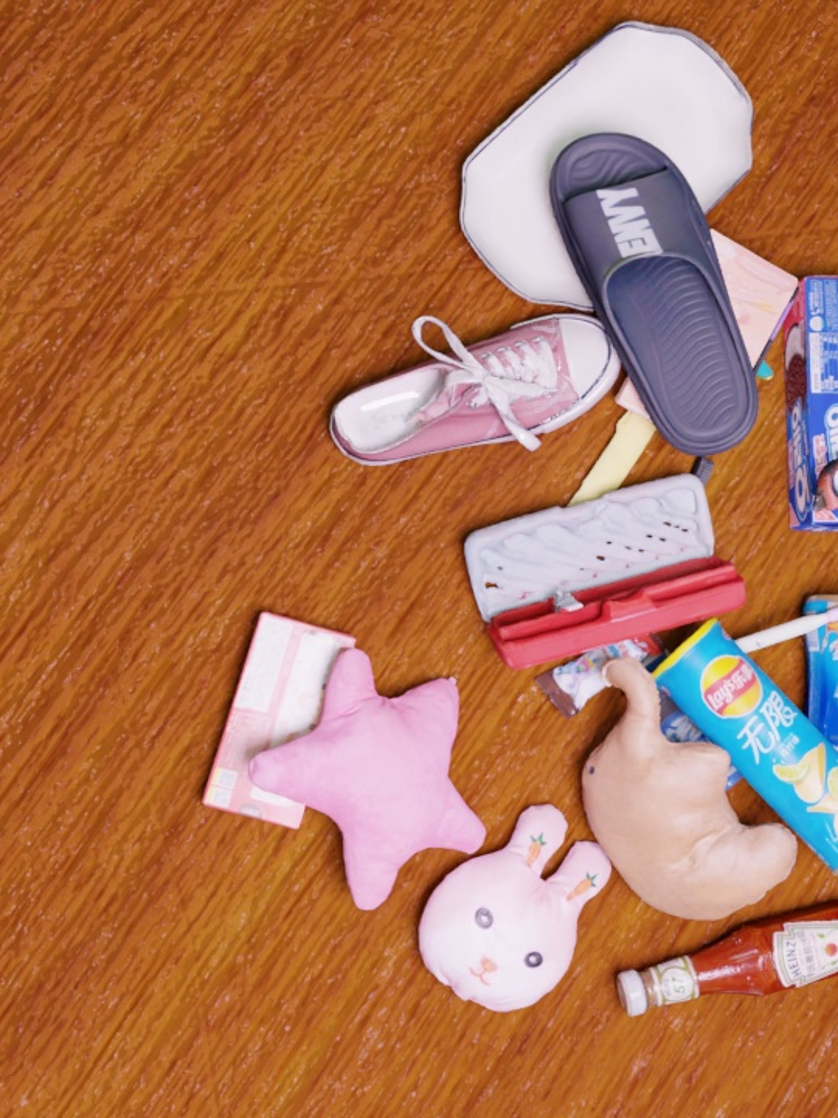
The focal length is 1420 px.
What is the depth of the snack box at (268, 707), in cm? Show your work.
Edges: (306, 623), (249, 817)
Physical size across the line of sight ≈ 15.4 cm
Apparent size = √((306 − 249)² + (817 − 623)²) = 202 px
Depth = focal length × physical size ÷ apparent size = 1420 × 15.4 ÷ 202 = 108.3 cm
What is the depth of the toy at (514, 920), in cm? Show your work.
Edges: (594, 843), (456, 995)
Physical size across the line of sight ≈ 16.0 cm
Apparent size = √((594 − 456)² + (995 − 843)²) = 205 px
Depth = focal length × physical size ÷ apparent size = 1420 × 16.0 ÷ 205 = 110.8 cm
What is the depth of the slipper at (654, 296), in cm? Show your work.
Edges: (589, 135), (736, 446)
Physical size across the line of sight ≈ 26.2 cm
Apparent size = √((736 − 589)² + (446 − 135)²) = 344 px
Depth = focal length × physical size ÷ apparent size = 1420 × 26.2 ÷ 344 = 108.2 cm
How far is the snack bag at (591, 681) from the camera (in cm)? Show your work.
Edges: (547, 698), (659, 642)
Physical size across the line of sight ≈ 10.0 cm
Apparent size = √((659 − 547)² + (698 − 642)²) = 125 px
Depth = focal length × physical size ÷ apparent size = 1420 × 10.0 ÷ 125 = 113.6 cm
